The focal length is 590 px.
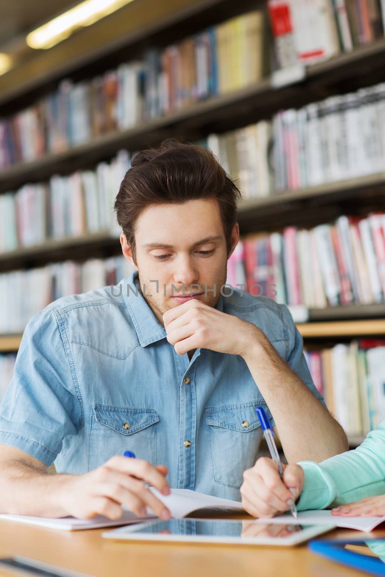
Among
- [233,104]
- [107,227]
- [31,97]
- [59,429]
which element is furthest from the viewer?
[31,97]

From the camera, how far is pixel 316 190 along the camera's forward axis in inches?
77.3

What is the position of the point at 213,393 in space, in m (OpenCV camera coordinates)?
(0.04, 0.22, 1.25)

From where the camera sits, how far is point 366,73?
2.06 m

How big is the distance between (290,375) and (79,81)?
7.65 ft

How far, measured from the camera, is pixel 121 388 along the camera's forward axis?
3.86ft

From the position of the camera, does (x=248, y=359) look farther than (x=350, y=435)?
No

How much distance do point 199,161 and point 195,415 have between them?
1.82 ft

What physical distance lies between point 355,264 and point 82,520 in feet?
4.43

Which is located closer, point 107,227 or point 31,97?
point 107,227

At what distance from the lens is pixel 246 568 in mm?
604

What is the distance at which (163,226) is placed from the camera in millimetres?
1199

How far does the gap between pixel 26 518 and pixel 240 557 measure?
1.14ft

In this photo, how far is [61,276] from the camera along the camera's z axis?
2861 mm

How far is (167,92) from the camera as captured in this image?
2.45 m

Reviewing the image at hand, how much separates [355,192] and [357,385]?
65 centimetres

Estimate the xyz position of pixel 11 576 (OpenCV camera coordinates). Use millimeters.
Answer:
(-184, 294, 597)

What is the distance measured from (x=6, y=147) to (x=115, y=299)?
7.32 ft

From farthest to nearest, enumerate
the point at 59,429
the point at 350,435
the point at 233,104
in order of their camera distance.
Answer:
the point at 233,104 > the point at 350,435 > the point at 59,429

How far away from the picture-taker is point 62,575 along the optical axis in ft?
1.95

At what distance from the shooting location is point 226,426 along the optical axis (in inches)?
48.2

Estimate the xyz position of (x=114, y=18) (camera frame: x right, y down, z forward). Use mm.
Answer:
(-408, -1422, 3084)

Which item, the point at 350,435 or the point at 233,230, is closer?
the point at 233,230
